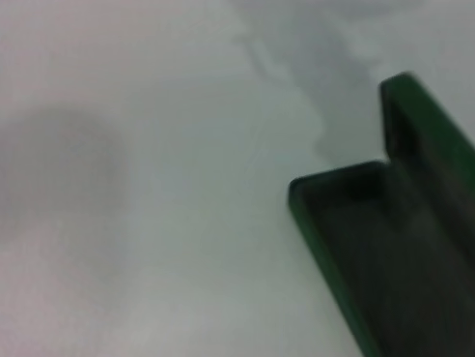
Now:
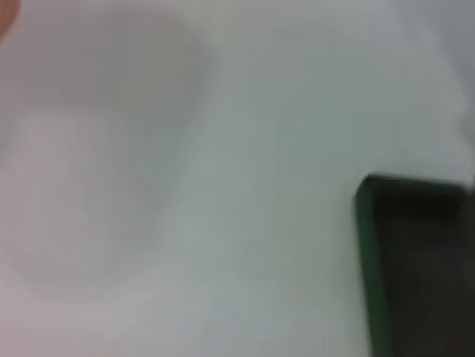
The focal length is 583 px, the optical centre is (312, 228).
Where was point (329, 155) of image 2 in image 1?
[255, 175]
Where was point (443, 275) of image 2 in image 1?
[384, 242]
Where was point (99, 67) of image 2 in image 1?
[27, 170]
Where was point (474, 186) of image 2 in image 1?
[387, 158]
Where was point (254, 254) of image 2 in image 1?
[217, 282]
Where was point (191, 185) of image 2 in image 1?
[142, 243]
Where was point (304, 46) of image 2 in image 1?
[202, 90]
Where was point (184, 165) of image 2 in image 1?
[131, 228]
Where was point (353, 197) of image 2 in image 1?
[287, 204]
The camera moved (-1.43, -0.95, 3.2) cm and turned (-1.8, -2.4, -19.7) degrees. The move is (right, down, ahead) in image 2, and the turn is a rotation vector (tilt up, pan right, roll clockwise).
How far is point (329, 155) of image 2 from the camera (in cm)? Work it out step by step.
Match in image 1: (255, 175)
Lens distortion: small
Without the rotation = (255, 175) rotated by (1.8, 2.4, 19.7) degrees = (303, 145)
Disparity in x = 303 - 329 = -26 px
Pixels from centre = 303 - 312 = -9 px
Depth = (focal length × move right - pixels from centre × move ahead) / disparity = (583 × (-1.43) - (-9) × 3.2) / (-26) = (-833.69 - (-28.8)) / (-26) = -804.89 / (-26) = 31.0 cm
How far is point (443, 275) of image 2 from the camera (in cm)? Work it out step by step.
Match in image 1: (384, 242)
Lens distortion: small
Without the rotation = (384, 242) rotated by (1.8, 2.4, 19.7) degrees = (403, 252)
Disparity in x = 403 - 443 = -40 px
Pixels from centre = 403 - 312 = 91 px
Depth = (focal length × move right - pixels from centre × move ahead) / disparity = (583 × (-1.43) - 91 × 3.2) / (-40) = (-833.69 - 291.2) / (-40) = -1124.89 / (-40) = 28.1 cm
